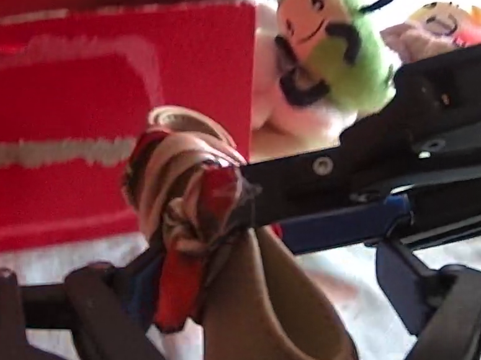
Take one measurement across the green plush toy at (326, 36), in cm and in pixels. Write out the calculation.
Real size ≈ 8.4 cm
Opposite edges: (279, 33), (382, 41)
Size in the image = √((382 − 279)² + (41 − 33)²) = 103 px
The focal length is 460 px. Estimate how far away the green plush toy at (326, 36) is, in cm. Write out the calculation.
Depth = focal length × real size ÷ size in the image = 460 × 8.4 ÷ 103 = 37.5 cm
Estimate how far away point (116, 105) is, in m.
0.22
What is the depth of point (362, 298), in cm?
22.5
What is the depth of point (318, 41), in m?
0.35
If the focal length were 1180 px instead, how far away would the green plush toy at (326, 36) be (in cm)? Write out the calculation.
Depth = focal length × real size ÷ size in the image = 1180 × 8.4 ÷ 103 = 96.2 cm
